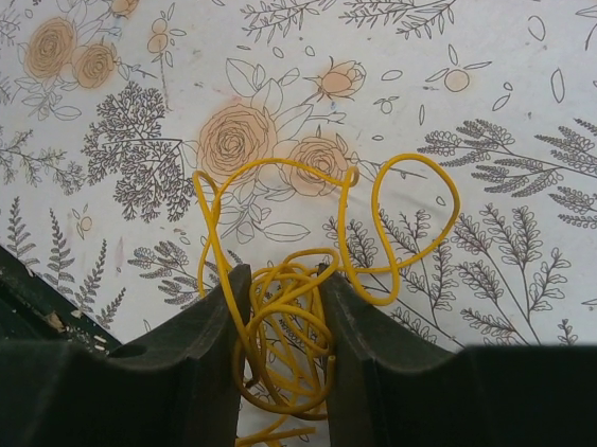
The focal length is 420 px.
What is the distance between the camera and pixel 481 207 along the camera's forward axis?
0.154 m

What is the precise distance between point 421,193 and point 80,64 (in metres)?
0.203

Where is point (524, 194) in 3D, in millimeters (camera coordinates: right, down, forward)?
(81, -10, 150)

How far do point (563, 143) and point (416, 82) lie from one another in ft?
0.191

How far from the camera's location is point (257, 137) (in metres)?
0.188

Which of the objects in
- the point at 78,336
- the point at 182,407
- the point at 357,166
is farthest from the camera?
the point at 78,336

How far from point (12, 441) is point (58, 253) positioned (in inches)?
8.43

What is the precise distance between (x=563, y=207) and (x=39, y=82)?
275mm

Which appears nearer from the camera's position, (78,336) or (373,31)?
(373,31)

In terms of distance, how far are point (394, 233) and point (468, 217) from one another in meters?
0.027

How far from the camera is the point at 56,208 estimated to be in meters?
0.220

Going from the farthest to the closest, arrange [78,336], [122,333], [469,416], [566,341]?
[78,336]
[122,333]
[566,341]
[469,416]

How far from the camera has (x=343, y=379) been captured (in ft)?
0.272

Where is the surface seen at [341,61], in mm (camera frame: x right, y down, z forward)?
(19, -70, 181)

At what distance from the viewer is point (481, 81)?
16.1 centimetres

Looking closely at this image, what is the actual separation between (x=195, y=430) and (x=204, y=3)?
20.9 centimetres

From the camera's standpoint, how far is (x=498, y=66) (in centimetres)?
16.0

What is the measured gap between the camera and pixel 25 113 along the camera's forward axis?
0.788 ft

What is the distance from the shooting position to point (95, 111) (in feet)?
0.730

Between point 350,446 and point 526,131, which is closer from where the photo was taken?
point 350,446

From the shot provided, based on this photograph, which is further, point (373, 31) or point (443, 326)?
point (373, 31)

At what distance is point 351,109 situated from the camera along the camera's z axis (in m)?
0.176

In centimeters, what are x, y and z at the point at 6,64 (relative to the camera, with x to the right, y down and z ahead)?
(-18.3, -10.0, 25.3)
